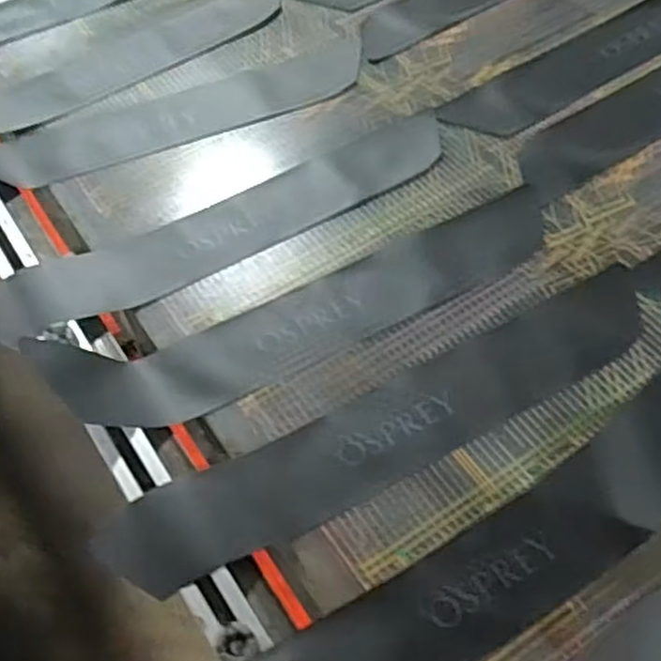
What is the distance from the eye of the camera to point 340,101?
115.1cm

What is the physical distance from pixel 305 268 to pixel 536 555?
0.46m

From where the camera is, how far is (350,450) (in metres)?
0.79

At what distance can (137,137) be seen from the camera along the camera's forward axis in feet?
3.73

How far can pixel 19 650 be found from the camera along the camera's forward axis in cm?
138.0

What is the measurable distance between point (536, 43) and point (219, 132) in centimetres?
52.4

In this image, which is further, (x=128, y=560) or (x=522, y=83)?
(x=522, y=83)

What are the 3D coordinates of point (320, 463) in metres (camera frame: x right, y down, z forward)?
(-0.011, 0.148, 0.782)

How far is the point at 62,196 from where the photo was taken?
105.9cm

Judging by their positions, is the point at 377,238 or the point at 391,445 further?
the point at 377,238

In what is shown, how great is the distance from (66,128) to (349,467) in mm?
727

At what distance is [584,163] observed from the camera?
1.04 metres

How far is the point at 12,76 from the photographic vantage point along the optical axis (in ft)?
4.12

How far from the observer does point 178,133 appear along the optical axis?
3.743 ft

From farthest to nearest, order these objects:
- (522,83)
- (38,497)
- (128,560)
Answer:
(38,497)
(522,83)
(128,560)

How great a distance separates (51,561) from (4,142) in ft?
2.86

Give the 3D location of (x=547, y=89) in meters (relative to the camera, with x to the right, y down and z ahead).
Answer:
(0.332, -0.363, 1.150)

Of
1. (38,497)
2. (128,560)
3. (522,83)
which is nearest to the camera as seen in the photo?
(128,560)

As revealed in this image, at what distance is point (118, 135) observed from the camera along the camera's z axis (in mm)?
1136

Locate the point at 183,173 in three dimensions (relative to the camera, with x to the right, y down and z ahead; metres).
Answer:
(-0.218, -0.229, 1.088)

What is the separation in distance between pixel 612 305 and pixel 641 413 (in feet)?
0.52

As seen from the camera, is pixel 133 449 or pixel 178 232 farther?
pixel 178 232

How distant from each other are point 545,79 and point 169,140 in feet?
1.93
